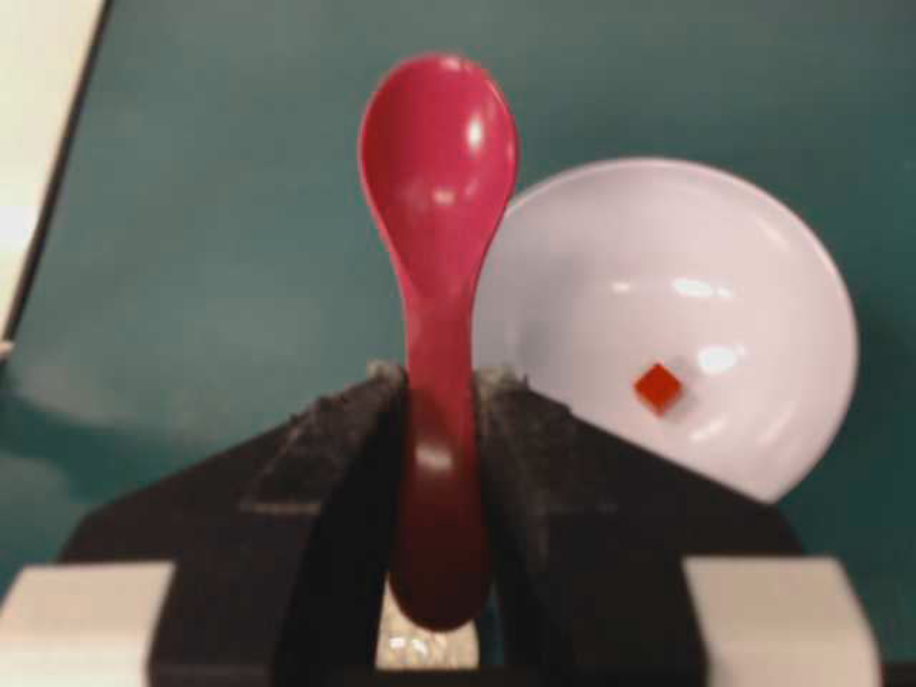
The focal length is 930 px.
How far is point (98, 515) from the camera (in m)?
0.085
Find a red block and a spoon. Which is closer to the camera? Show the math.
Red block: pixel (660, 388), depth ≈ 38.9 cm
Spoon: pixel (437, 159), depth ≈ 16.7 cm
Compare the depths: 16.7 < 38.9
Closer: spoon
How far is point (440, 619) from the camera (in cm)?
13.0
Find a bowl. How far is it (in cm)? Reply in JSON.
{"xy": [802, 286], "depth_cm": 35.2}
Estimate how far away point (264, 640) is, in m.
0.075
